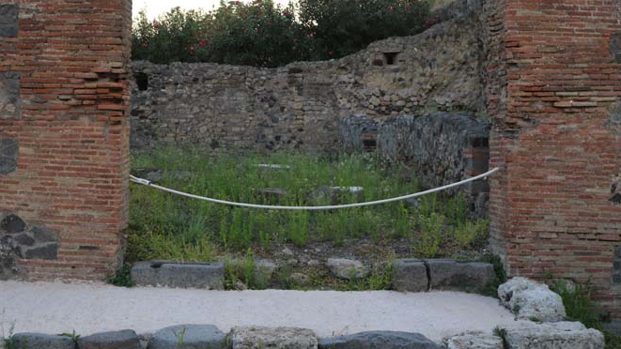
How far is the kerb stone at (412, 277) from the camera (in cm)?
568.8
